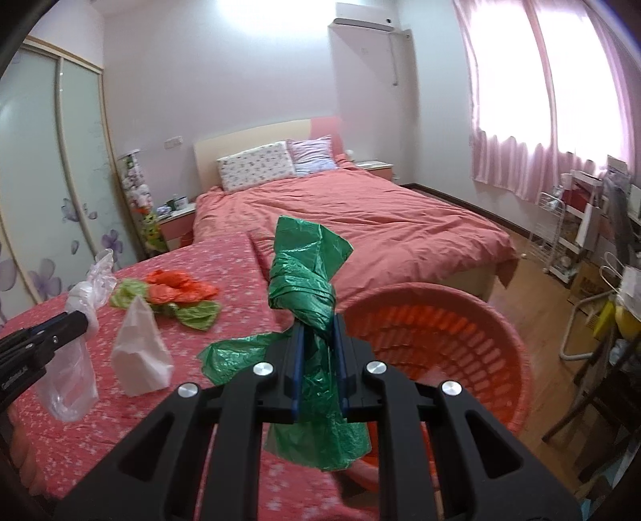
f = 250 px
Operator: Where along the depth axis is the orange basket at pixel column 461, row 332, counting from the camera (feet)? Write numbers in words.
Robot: One foot
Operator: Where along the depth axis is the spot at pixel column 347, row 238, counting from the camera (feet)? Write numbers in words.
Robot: Three feet
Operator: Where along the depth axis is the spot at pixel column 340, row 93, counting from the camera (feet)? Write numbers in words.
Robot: Seven feet
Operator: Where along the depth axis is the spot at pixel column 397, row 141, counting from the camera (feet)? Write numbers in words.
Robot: Nine feet
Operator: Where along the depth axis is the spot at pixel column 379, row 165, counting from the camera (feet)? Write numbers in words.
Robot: Eight feet
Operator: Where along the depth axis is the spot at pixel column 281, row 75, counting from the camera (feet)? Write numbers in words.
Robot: Seven feet
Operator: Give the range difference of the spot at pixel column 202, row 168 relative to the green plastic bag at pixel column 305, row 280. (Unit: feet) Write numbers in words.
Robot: Six feet
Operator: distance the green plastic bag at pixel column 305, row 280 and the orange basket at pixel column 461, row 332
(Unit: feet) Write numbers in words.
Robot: One foot
